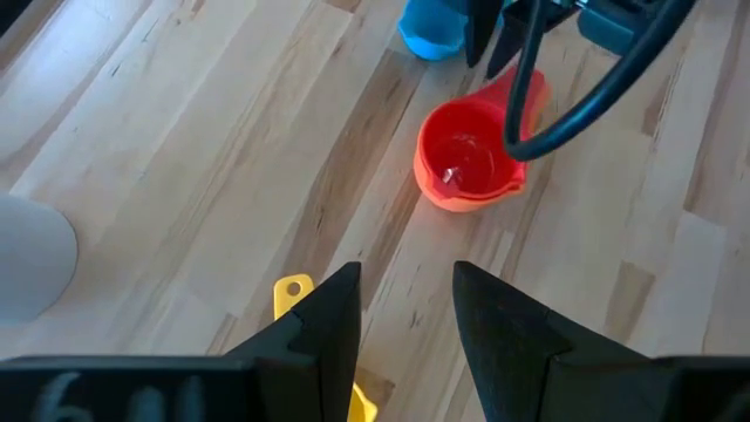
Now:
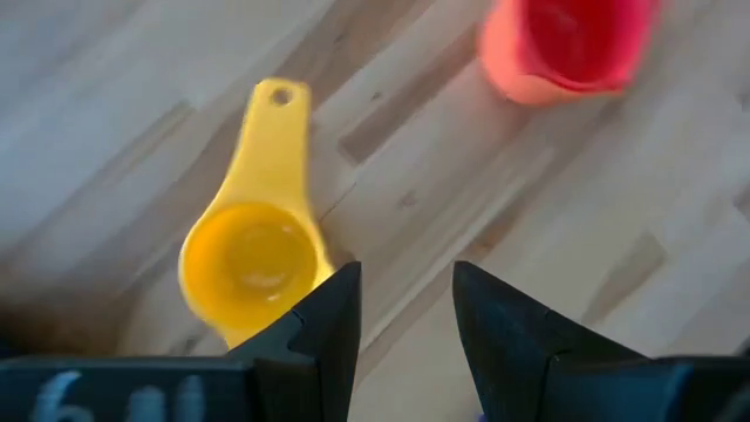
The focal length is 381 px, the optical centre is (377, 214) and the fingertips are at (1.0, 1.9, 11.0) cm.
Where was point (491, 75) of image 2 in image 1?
[436, 204]
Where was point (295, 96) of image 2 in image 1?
[302, 286]
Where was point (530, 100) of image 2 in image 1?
[470, 211]
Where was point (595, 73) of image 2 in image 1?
[500, 182]
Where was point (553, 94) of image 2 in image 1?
[477, 206]
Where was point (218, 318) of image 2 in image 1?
out of view
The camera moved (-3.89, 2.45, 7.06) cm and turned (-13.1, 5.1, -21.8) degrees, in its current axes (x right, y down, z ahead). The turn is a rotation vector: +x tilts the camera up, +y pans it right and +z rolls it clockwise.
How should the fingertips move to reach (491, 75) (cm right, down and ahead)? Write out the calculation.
Match in image 1: (436, 204)
Lens distortion: small
Corrected for the turn = (436, 204) rotated by (13.1, -5.1, 21.8) degrees = (420, 134)
Disparity in x = 420 - 491 = -71 px
Pixels from centre = 420 - 377 = 43 px
Depth = (focal length * move right - pixels from centre * move ahead) / disparity = (381 * (-3.89) - 43 * 7.06) / (-71) = (-1482.09 - 303.58) / (-71) = -1785.67 / (-71) = 25.2 cm
Right of the camera = (x - centre x) * depth / focal length = (491 - 377) * 25.2 / 381 = 7.5 cm
Down from the camera = (y - centre y) * depth / focal length = (75 - 214) * 25.2 / 381 = -9.2 cm
Offset = (right, down, depth) - fingertips = (7.5, -9.2, 25.2) - (1.0, 1.9, 11.0) = (6.5, -11.1, 14.2) cm
Would closing now pinch that exact spot? no
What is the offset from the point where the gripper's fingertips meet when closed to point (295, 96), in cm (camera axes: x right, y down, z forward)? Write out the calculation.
Match in image 1: (302, 286)
Lens distortion: small
Corrected for the turn = (302, 286) rotated by (13.1, -5.1, 21.8) degrees = (262, 161)
Disparity in y = 161 - 96 = 65 px
Pixels from centre = 161 - 214 = -53 px
Depth = (focal length * move down - pixels from centre * move ahead) / disparity = (381 * 2.45 - (-53) * 7.06) / 65 = (933.45 - (-374.18)) / 65 = 1307.63 / 65 = 20.1 cm
Right of the camera = (x - centre x) * depth / focal length = (295 - 377) * 20.1 / 381 = -4.3 cm
Down from the camera = (y - centre y) * depth / focal length = (96 - 214) * 20.1 / 381 = -6.2 cm
Offset = (right, down, depth) - fingertips = (-4.3, -6.2, 20.1) - (1.0, 1.9, 11.0) = (-5.3, -8.1, 9.1) cm
Would closing now pinch that exact spot? no
